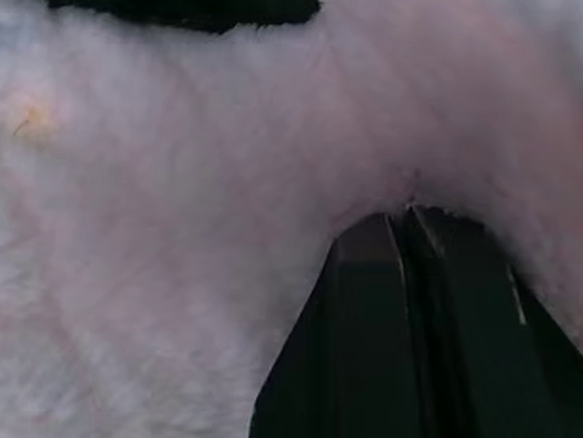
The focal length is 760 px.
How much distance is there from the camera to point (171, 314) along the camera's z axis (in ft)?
0.28

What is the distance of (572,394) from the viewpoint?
61mm

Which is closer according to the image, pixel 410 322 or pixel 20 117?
pixel 410 322

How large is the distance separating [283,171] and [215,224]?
11 millimetres

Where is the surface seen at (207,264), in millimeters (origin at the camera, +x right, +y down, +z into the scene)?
(-10, 5, 90)

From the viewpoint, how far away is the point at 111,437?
7.7cm

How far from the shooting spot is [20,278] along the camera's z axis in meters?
0.09

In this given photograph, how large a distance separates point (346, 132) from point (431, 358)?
3.4cm

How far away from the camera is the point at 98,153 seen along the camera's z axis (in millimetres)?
94

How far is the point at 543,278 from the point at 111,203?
1.99 inches

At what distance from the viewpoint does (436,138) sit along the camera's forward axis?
8.2 centimetres

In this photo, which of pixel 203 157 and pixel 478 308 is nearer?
pixel 478 308

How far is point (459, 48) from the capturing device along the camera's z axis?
0.264 ft

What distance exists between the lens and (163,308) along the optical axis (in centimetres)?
8.7

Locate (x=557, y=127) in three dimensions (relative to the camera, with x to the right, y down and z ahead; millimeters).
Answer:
(26, -9, 72)

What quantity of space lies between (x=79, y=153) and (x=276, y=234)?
0.03 meters

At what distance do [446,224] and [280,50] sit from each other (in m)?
0.03

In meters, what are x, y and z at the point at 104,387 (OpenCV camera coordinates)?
(-0.019, 0.018, 0.080)

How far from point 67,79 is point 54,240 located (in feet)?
0.07

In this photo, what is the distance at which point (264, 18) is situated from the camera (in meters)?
0.10

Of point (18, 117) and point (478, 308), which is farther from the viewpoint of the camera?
point (18, 117)
